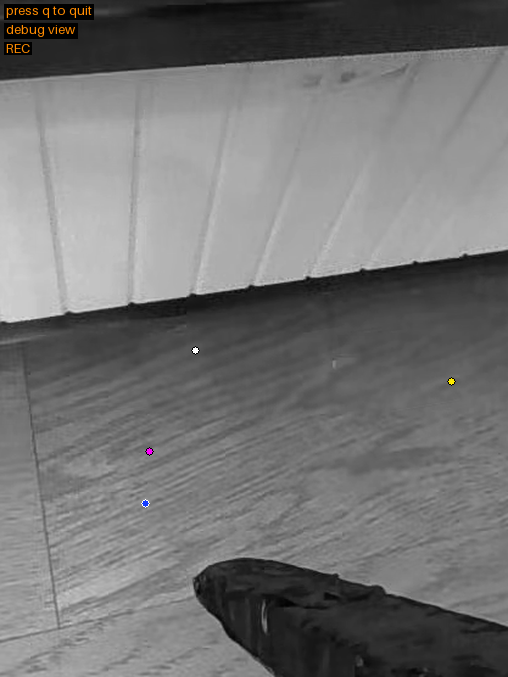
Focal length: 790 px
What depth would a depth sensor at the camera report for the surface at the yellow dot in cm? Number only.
40.3
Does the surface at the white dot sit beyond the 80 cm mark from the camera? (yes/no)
No
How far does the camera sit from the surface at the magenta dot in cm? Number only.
36.3
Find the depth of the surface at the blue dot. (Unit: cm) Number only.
35.5
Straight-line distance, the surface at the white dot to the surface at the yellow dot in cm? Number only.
13.3
